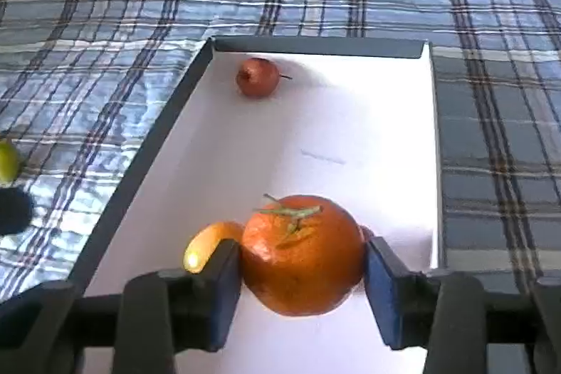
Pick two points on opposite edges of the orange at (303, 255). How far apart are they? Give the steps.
True size ≈ 3.3 cm
Opposite edges: (303, 196), (303, 316)
Size in the image = 316 - 196 = 120 px
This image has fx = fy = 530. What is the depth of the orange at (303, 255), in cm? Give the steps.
Distance = focal length × true size / size in the image = 530 × 3.3 / 120 = 14.6 cm
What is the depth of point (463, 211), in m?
0.308
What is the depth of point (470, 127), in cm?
36.9
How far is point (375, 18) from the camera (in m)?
0.502
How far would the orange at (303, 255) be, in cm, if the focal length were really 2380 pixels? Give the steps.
Distance = focal length × true size / size in the image = 2380 × 3.3 / 120 = 65.5 cm
